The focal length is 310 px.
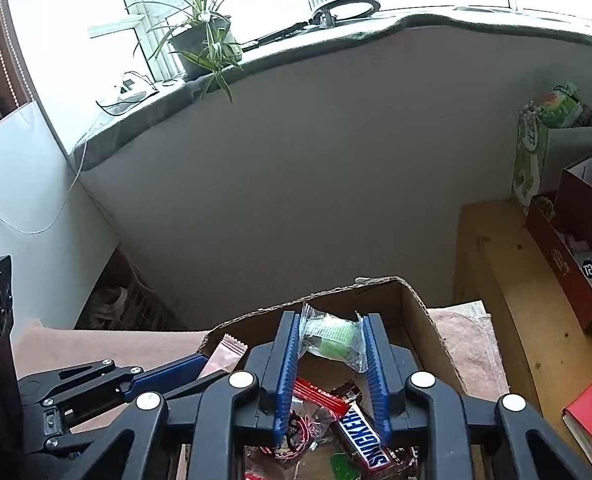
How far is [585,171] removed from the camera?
1.291 feet

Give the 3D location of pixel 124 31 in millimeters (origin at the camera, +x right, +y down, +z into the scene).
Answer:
(-765, -889, 932)

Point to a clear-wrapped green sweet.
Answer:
(332,334)

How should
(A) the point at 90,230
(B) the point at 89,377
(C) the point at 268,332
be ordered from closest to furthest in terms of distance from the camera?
(B) the point at 89,377
(C) the point at 268,332
(A) the point at 90,230

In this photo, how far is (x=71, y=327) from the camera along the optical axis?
616 mm

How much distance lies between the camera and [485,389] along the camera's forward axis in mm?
175

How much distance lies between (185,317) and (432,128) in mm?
1030

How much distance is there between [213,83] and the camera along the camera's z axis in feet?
1.75

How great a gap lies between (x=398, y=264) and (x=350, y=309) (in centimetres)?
64.3

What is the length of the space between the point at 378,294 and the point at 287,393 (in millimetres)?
152

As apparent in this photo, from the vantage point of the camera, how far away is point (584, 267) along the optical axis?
1.199ft

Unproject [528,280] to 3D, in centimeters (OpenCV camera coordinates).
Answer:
(44.8, 7.9, 46.6)

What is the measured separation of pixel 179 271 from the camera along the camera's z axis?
35.82 inches

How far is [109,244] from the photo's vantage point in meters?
0.81

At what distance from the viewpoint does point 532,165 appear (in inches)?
19.67

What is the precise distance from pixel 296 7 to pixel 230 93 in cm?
82.4

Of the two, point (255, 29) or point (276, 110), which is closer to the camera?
point (276, 110)

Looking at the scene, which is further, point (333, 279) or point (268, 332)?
point (333, 279)
